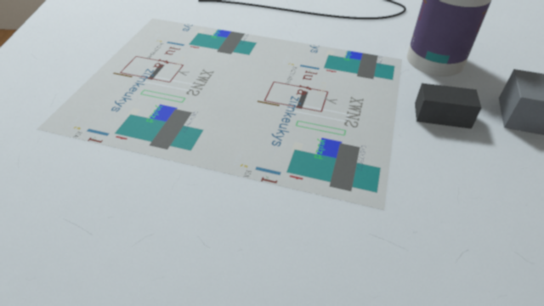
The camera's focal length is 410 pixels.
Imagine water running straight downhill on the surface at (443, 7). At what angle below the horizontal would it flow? 90 degrees
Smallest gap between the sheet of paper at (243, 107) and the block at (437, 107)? 1.6 centimeters
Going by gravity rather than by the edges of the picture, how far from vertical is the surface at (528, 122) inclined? 0 degrees
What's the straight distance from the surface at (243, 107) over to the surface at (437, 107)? 17.1 centimeters
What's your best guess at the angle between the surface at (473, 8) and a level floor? 89 degrees
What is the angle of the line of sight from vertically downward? 45 degrees
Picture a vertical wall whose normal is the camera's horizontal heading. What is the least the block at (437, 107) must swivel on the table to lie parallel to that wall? 11 degrees
